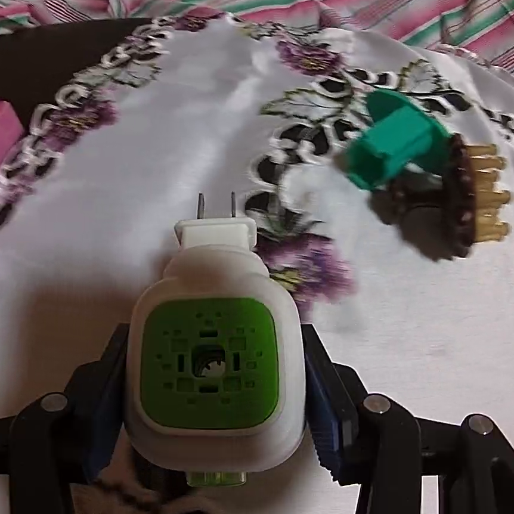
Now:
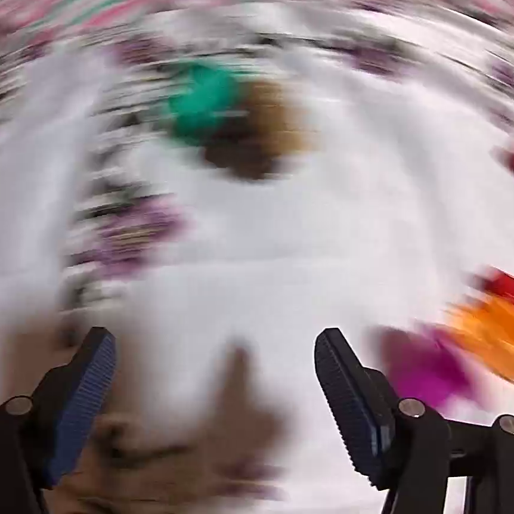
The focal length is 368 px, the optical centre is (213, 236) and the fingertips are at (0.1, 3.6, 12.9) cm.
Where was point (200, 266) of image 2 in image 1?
[348, 339]
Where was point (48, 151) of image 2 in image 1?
[193, 136]
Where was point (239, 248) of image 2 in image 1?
[395, 331]
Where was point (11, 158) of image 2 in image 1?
[140, 130]
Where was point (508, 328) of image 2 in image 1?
out of view
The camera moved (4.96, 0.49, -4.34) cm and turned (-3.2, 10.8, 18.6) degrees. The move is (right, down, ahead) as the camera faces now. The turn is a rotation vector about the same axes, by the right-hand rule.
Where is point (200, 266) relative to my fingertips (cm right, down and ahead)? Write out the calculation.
Match in image 1: (348, 339)
Lens distortion: too large to triangulate
Depth by eye ~ 20.3 cm
Right of the camera = (x - centre x) * depth / focal length = (200 - 213) * 20.3 / 368 = -0.7 cm
Down from the camera = (y - centre y) * depth / focal length = (266 - 236) * 20.3 / 368 = 1.7 cm
Offset = (right, down, depth) - fingertips = (-0.7, 1.7, 20.3) - (0.1, 3.6, 12.9) = (-0.8, -1.9, 7.4) cm
Would the fingertips close on that exact spot? no
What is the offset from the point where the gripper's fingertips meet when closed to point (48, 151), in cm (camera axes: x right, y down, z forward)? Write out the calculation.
Match in image 1: (193, 136)
Lens distortion: too large to triangulate
Depth by eye ~ 26.0 cm
Right of the camera ~ -12.8 cm
Down from the camera ~ -6.6 cm
Offset = (right, down, depth) - fingertips = (-12.8, -6.6, 26.0) - (0.1, 3.6, 12.9) = (-12.9, -10.2, 13.1) cm
Would the fingertips close on that exact spot? no
